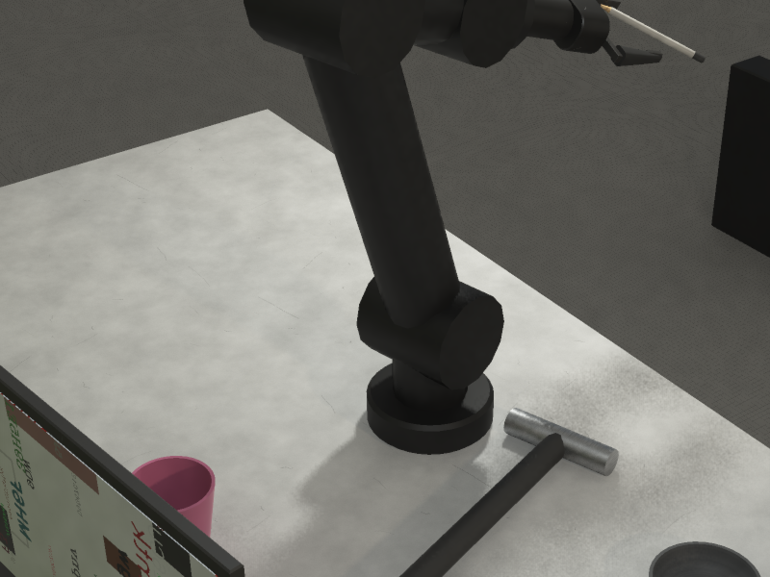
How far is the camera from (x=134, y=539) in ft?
2.32

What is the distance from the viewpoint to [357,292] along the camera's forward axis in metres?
1.62

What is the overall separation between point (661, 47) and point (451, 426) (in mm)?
3451

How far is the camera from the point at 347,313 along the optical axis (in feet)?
5.20

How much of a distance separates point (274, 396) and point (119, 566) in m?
0.72

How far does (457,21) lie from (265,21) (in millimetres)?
214

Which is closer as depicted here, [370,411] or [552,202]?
[370,411]

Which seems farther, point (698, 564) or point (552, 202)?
point (552, 202)

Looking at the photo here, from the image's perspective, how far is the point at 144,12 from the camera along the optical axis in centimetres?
490.3

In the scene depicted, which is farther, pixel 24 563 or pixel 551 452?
pixel 551 452

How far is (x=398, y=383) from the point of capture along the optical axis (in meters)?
1.38

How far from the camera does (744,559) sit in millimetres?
1213

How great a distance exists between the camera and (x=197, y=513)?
1.21 m

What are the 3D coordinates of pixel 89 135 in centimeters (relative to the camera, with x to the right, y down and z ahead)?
(-83.9, -43.7, 411.2)

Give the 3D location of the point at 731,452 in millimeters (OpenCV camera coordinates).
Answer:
(328, 156, 1371)

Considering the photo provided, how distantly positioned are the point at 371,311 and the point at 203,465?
0.724 ft

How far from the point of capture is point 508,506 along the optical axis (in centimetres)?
128.7
